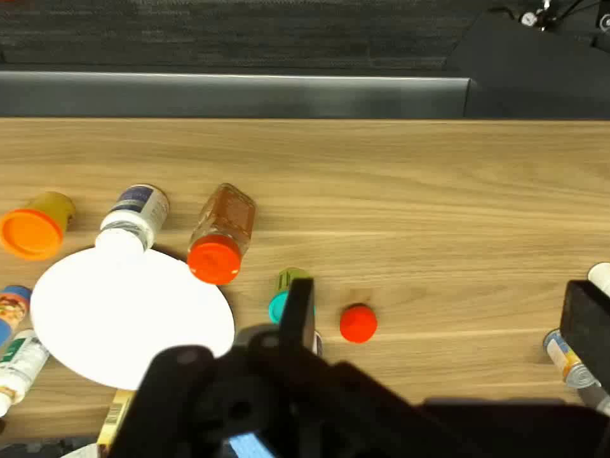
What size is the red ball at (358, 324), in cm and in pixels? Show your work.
Real size ≈ 4.4 cm
Edges: (358, 304), (358, 342)
Size in pixels = 342 - 304 = 38 px
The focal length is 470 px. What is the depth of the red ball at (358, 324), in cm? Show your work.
Distance from the camera = focal length × real size / size in pixels = 470 × 4.4 / 38 = 54.4 cm
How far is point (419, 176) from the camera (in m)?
0.49
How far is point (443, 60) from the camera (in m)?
1.44
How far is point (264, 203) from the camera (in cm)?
48.8
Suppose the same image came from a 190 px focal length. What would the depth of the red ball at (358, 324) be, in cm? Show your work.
Distance from the camera = focal length × real size / size in pixels = 190 × 4.4 / 38 = 22.0 cm
